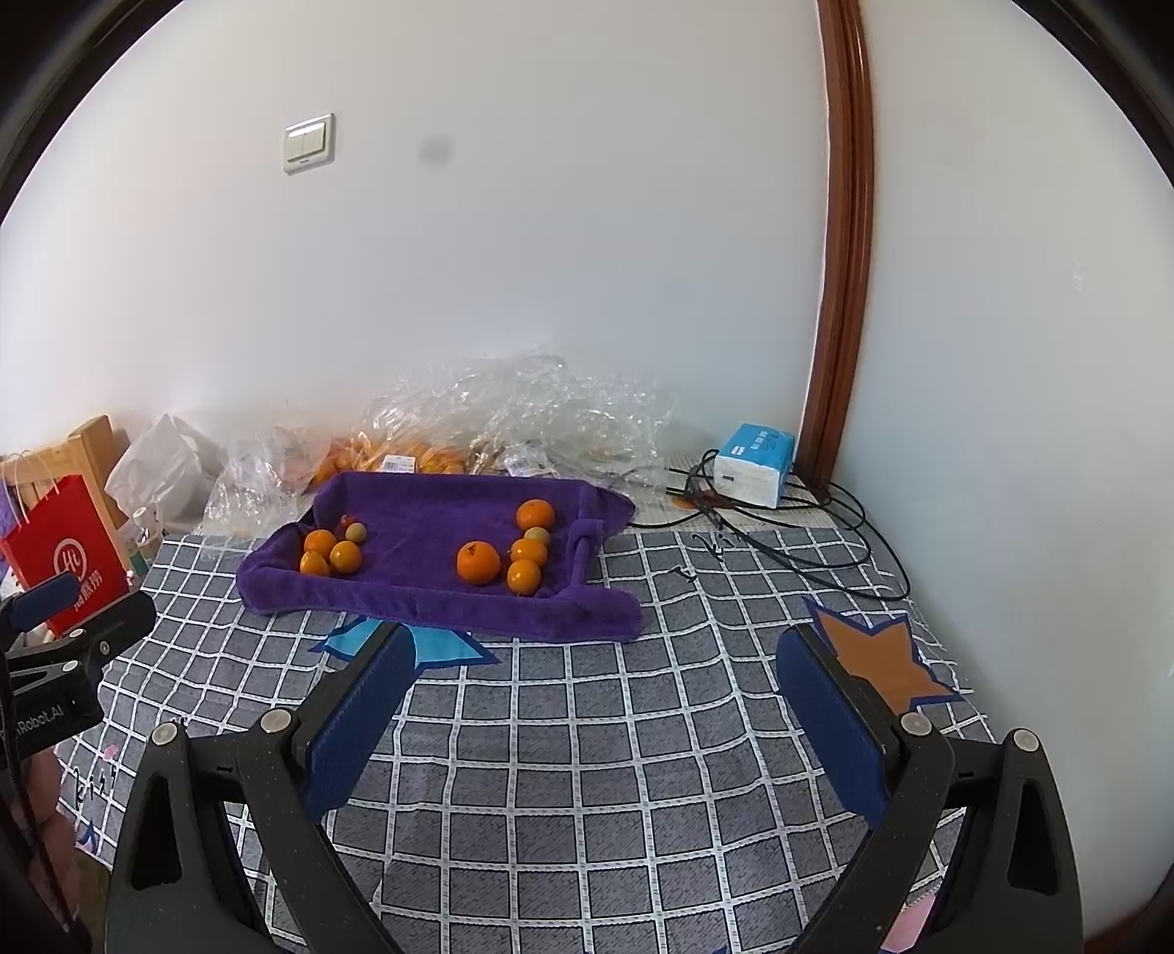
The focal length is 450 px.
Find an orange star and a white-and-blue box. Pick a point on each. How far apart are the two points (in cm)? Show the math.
Orange star: at (882, 654), depth ≈ 33.9 cm
White-and-blue box: at (752, 465), depth ≈ 54.0 cm
Difference in the image plane ≈ 19.7 cm
Depth difference = 54.0 − 33.9 = 20.1 cm
Straight-line distance = √(difference in the image plane² + depth difference²) = √(19.7² + 20.1²) = 28.1 cm
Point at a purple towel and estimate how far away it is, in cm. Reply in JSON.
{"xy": [422, 518], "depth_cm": 50.6}
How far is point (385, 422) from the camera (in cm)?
58.7
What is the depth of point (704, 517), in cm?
54.1
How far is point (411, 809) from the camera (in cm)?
22.4
